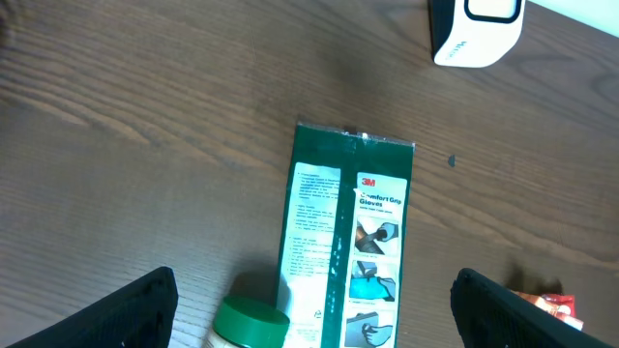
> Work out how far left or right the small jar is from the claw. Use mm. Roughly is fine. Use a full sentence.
Seen from the wrist camera, the small jar is offset from the fingertips by 50 mm left.
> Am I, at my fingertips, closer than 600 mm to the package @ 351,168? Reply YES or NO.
YES
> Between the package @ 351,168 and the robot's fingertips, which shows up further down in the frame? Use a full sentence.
In the frame, the robot's fingertips appear further down.
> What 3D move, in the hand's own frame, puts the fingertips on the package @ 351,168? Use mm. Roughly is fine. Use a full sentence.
Using the gripper's own axes, the move from the fingertips to the package @ 351,168 is 44 mm right, 78 mm down and 249 mm forward.
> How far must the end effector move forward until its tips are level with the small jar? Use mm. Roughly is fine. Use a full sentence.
To be level with the small jar, the gripper must still advance 104 mm.
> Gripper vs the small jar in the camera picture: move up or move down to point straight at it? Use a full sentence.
From the wrist cam's viewpoint, getting the tool on the small jar means going down.
